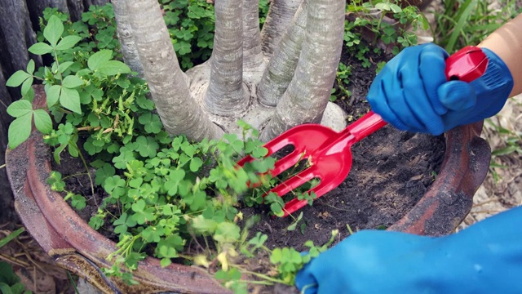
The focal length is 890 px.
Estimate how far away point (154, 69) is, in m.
0.700
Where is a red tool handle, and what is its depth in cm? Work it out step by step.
Pixel: (453, 72)
Opposite edges: (351, 134), (484, 54)
Apparent size = √((484 - 351)² + (134 - 54)²) = 155 px
Actual size ≈ 12.6 cm
Distance from the camera = focal length × actual size / apparent size = 890 × 12.6 / 155 = 72.3 cm
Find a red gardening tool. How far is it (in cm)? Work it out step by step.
Pixel: (338, 144)
Opposite edges: (272, 190), (484, 55)
Apparent size = √((484 - 272)² + (190 - 55)²) = 251 px
Actual size ≈ 21.7 cm
Distance from the camera = focal length × actual size / apparent size = 890 × 21.7 / 251 = 76.9 cm
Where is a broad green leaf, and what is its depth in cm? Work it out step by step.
Pixel: (19, 130)
Opposite edges: (10, 147), (29, 113)
Apparent size = √((29 - 10)² + (147 - 113)²) = 39 px
Actual size ≈ 3.2 cm
Distance from the camera = focal length × actual size / apparent size = 890 × 3.2 / 39 = 73.0 cm
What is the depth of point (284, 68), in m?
0.798
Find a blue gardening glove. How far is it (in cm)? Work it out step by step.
Pixel: (435, 95)
Opposite edges: (369, 92), (510, 91)
Apparent size = √((510 - 369)² + (92 - 91)²) = 141 px
Actual size ≈ 11.7 cm
Distance from the camera = focal length × actual size / apparent size = 890 × 11.7 / 141 = 73.9 cm
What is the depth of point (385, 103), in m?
0.732
